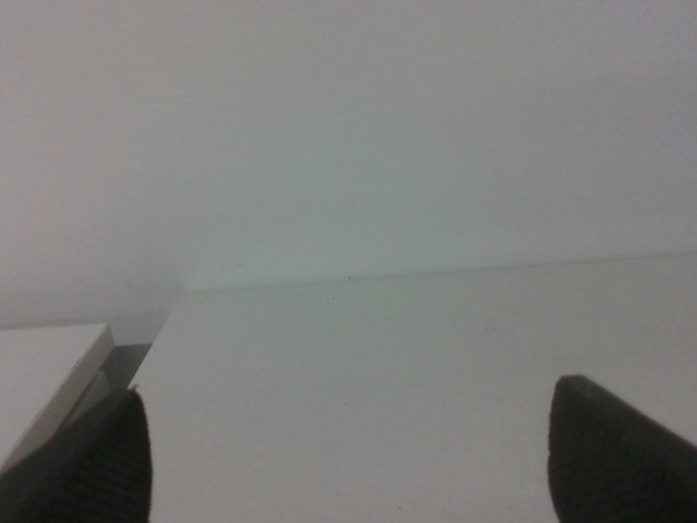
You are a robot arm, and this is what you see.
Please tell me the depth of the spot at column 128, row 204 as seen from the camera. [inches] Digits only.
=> 24.8
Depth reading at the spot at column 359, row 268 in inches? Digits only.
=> 25.7
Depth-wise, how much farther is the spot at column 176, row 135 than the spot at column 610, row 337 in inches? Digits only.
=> 3.7
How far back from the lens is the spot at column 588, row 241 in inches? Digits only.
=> 25.1
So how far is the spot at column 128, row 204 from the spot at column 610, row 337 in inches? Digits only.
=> 17.5
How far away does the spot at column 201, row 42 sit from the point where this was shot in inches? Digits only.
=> 22.4
